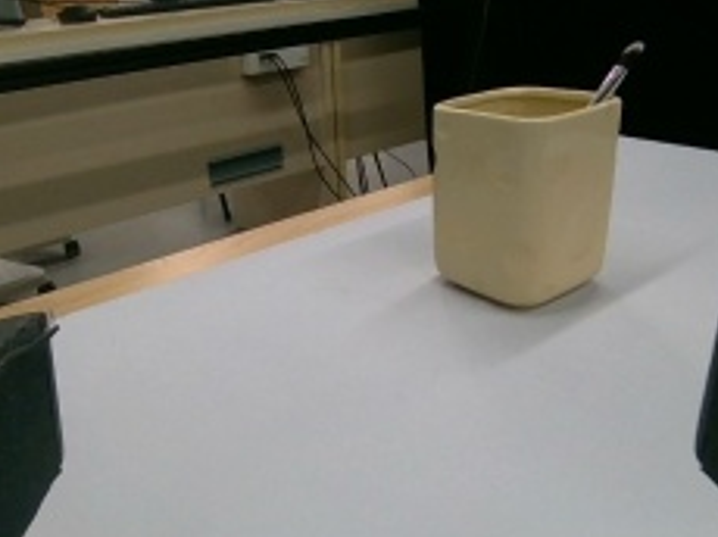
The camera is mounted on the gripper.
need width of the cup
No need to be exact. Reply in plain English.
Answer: Looks like 10 centimeters.
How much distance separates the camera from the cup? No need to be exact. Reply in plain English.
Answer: Looks like 34 centimeters.
